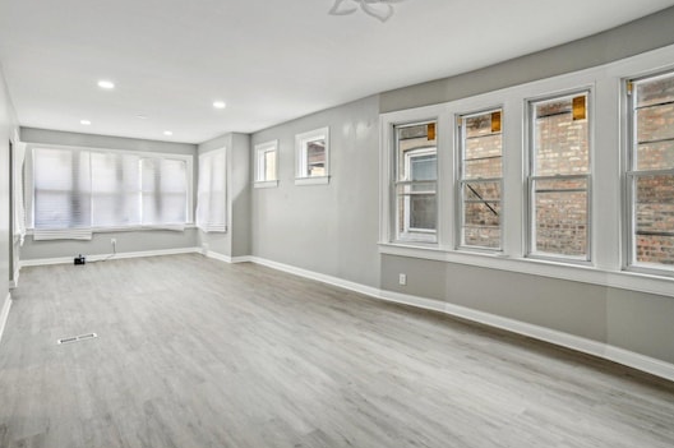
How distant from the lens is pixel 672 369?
2.75m

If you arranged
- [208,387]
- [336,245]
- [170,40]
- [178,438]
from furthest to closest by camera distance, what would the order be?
[336,245]
[170,40]
[208,387]
[178,438]

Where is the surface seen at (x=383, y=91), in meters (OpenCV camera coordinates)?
(0.59, -1.68, 4.88)

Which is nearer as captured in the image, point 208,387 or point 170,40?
point 208,387

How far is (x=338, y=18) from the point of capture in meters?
2.92

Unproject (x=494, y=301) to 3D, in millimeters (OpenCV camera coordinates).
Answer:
(1569, 768, 3903)

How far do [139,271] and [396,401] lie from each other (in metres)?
5.89

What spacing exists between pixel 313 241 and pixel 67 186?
5.26m

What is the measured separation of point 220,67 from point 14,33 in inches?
64.8

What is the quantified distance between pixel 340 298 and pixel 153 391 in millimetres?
2719

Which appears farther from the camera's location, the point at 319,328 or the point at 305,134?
the point at 305,134

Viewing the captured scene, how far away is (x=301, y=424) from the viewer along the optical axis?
2.29 metres

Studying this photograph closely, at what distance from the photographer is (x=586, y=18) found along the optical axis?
9.32 ft

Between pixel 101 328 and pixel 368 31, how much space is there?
12.3 feet

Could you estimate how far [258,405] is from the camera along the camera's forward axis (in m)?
2.50

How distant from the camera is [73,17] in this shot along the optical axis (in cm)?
293

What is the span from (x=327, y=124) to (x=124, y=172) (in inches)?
200

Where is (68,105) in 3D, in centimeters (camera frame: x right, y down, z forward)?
(-387, -172, 568)

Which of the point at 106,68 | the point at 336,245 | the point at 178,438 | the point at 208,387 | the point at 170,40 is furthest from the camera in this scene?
the point at 336,245

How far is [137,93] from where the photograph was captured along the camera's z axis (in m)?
5.05

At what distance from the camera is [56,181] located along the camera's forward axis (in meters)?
7.71

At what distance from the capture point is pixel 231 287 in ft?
18.7

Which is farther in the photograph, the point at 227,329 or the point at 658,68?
the point at 227,329
